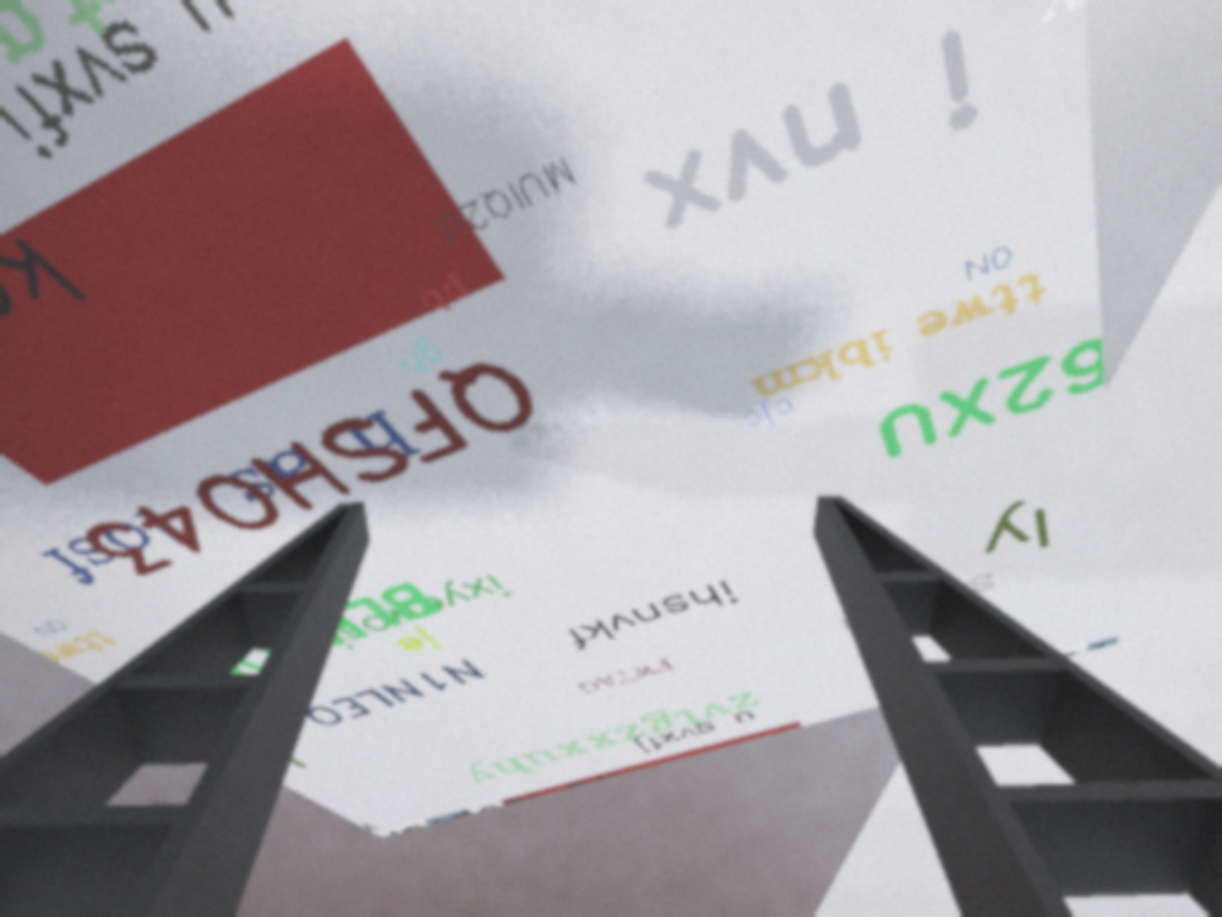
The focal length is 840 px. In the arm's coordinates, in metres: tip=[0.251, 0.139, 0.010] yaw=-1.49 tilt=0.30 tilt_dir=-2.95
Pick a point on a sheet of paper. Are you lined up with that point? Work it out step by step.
Sheet of paper: pixel (545, 352)
Where the gripper would land: (584, 385)
Offset right in the picture ~ -0.006 m
Offset up in the picture ~ 0.008 m
Picture right, in the arm's axes = (cos(yaw), sin(yaw)) = (cos(-1.49), sin(-1.49)) = (0.081, -0.997)
Picture up, in the arm's axes = (-sin(yaw), cos(yaw)) = (0.997, 0.081)
Move = offset right * picture right + offset up * picture up = -0.006 * (0.081, -0.997) + 0.008 * (0.997, 0.081) = (0.007, 0.007) m
Goal = tip + move = (0.251, 0.139) + (0.007, 0.007) = (0.258, 0.146) m
Length of the move = sqrt(0.007**2 + 0.007**2) = 0.010 m
Lined up (within 0.02 m)? 0.010 < 0.02, so yes
